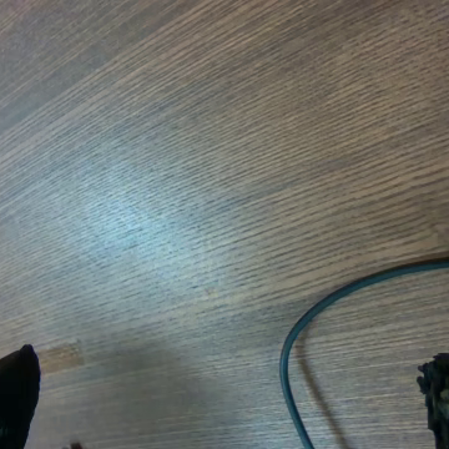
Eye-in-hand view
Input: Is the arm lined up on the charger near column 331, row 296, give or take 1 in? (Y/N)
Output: N
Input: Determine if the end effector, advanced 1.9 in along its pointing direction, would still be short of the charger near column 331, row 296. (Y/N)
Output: Y
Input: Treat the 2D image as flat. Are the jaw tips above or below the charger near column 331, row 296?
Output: below
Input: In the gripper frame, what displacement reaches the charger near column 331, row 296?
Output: right by 1.7 in, then down by 1.5 in, then forward by 3.3 in
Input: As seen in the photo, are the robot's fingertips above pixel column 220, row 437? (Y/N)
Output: Y
